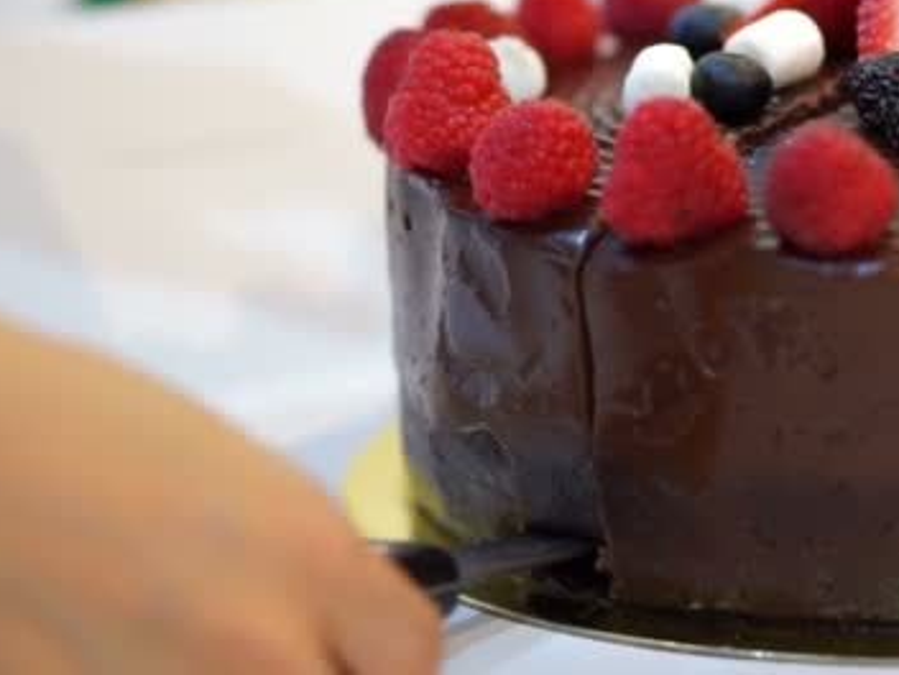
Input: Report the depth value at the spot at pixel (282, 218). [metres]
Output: 0.760 metres, roughly.
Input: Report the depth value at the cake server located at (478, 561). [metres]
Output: 0.516 metres, roughly.
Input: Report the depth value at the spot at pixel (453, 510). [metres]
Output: 0.564 metres, roughly.
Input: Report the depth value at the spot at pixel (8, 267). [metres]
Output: 0.736 metres, roughly.
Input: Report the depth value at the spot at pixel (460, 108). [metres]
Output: 0.542 metres, roughly.
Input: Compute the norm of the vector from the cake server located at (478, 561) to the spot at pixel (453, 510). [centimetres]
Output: Roughly 4.8 centimetres in a straight line.
